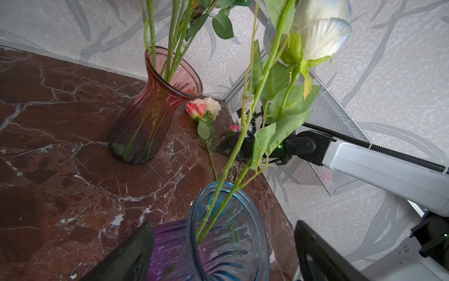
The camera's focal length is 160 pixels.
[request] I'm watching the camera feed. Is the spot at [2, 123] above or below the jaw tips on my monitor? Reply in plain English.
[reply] In the image, the spot at [2, 123] is above the jaw tips.
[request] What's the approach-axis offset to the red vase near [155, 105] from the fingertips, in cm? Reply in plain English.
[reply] Roughly 20.0 centimeters.
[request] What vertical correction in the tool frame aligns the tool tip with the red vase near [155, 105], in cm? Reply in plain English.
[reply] Offset is 1.7 centimeters up.
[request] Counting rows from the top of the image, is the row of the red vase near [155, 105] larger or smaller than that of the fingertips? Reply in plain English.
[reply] The row number is smaller for the red vase near [155, 105].
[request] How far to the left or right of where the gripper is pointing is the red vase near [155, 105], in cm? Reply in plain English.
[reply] 11.5 centimeters left to line up with the red vase near [155, 105].
